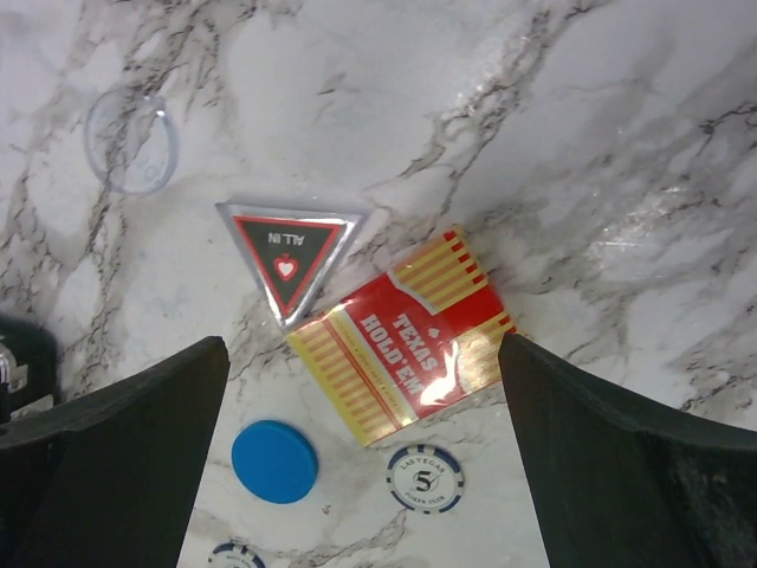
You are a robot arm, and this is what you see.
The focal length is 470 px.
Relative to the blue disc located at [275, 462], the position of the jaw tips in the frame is higher.
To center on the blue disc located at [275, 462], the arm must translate left.
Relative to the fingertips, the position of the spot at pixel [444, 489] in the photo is lower.
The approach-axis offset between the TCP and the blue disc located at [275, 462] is 1.0 centimetres.
